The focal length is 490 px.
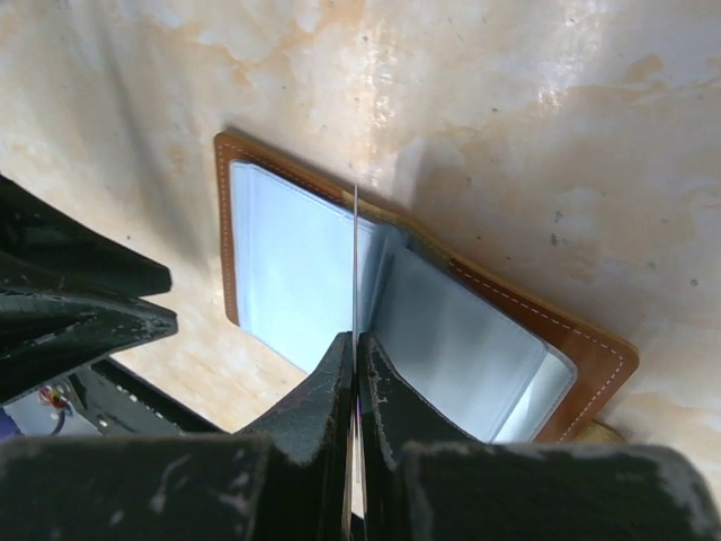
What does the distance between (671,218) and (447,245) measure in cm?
6.2

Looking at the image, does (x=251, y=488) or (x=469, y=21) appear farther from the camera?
(x=469, y=21)

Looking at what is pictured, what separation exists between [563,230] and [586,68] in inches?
1.63

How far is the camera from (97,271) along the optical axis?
0.22 m

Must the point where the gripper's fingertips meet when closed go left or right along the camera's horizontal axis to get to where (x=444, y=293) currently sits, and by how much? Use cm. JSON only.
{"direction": "right", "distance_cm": 2.7}

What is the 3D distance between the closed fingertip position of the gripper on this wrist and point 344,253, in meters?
0.04

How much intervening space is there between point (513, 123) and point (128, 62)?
15.8 cm

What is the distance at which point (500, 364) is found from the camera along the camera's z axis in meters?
0.15

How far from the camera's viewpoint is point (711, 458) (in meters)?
0.14

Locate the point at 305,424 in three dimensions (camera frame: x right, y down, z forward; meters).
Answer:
(-0.009, 0.025, 0.080)

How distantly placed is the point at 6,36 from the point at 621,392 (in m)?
0.31

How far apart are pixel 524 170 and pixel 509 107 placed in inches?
0.67

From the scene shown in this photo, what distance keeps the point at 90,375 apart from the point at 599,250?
465mm

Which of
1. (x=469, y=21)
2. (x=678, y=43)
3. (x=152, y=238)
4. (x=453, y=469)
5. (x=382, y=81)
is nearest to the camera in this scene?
(x=453, y=469)

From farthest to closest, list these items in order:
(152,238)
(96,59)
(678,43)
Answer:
(152,238)
(96,59)
(678,43)

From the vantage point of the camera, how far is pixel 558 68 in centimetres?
11.2

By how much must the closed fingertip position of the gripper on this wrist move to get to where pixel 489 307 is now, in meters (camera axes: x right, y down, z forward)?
(0.041, -0.010, 0.001)

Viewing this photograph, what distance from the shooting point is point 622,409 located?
14.9cm

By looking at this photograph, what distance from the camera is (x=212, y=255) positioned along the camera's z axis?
0.774 ft

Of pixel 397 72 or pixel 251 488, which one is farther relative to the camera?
pixel 397 72

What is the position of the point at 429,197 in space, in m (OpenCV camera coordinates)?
(0.021, -0.022, 0.150)

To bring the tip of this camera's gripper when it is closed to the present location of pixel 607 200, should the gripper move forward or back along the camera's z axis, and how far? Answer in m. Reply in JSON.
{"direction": "back", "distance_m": 0.029}

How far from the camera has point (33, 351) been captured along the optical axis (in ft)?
0.66

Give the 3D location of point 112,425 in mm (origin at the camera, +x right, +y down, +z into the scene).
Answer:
(-245, 153, 482)

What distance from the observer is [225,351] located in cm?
27.9

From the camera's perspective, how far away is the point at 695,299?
120 millimetres

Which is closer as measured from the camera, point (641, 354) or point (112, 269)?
point (641, 354)
